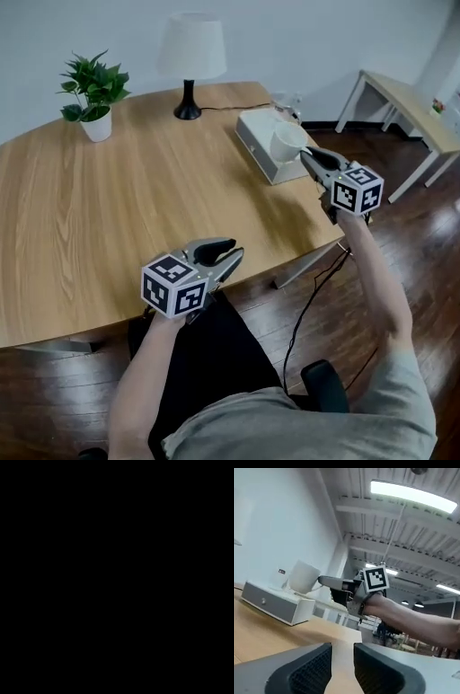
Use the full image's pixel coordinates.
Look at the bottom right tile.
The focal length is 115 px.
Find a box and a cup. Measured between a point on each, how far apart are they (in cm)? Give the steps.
Box: at (277, 604), depth ≈ 32.7 cm
Cup: at (303, 575), depth ≈ 30.7 cm
Offset in the image plane ≈ 12.5 cm
Depth offset = 32.7 - 30.7 = 2.0 cm
Distance = sqrt(offset in the image plane^2 + depth offset^2) = sqrt(12.5^2 + 2.0^2) = 12.7 cm
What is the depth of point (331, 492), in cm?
185.1
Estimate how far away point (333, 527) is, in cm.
271.8
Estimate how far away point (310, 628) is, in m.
0.367
